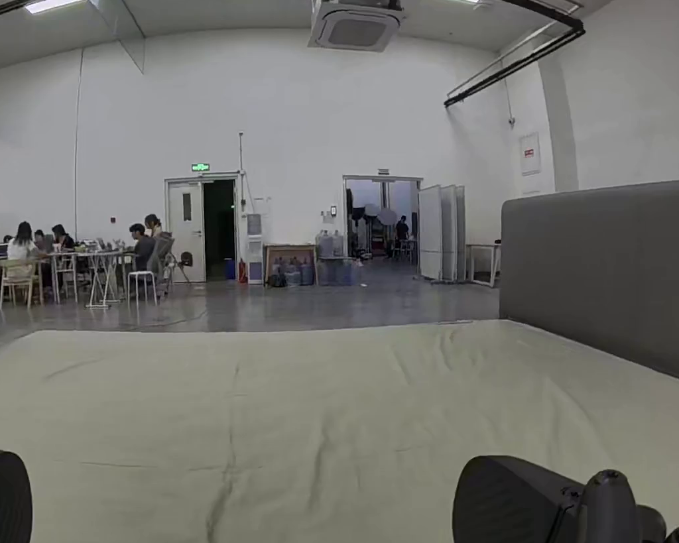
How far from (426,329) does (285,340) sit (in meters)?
0.534

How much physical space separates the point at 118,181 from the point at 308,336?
6.984 meters

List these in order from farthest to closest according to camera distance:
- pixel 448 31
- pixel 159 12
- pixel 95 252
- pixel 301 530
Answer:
pixel 448 31, pixel 159 12, pixel 95 252, pixel 301 530

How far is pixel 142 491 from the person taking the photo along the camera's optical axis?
0.402 metres

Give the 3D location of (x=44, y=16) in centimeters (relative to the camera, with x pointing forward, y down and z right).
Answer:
(432.6, -486.1, -503.0)

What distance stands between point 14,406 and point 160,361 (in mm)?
441

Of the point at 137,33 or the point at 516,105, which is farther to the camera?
the point at 516,105

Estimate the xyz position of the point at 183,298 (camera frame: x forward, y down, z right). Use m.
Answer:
(5.377, 0.410, -2.367)

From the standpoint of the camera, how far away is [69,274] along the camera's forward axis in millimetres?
4797

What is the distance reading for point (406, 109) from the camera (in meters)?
7.710

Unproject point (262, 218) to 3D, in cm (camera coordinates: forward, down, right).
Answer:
(721.5, -104.8, -149.3)

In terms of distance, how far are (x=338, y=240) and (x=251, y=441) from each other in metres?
6.603

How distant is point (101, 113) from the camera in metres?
6.182

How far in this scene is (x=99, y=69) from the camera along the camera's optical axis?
604.3 centimetres

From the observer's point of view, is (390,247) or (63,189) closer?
(63,189)

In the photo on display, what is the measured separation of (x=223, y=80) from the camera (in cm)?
675.7

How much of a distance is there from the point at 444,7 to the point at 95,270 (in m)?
7.941

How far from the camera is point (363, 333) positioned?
132.3 centimetres

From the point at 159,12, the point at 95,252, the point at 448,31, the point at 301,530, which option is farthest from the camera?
the point at 448,31

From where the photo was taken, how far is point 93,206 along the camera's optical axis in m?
6.346

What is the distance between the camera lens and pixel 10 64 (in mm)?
5299

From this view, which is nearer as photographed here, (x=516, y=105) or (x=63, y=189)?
(x=63, y=189)

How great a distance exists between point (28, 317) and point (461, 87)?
30.550 feet
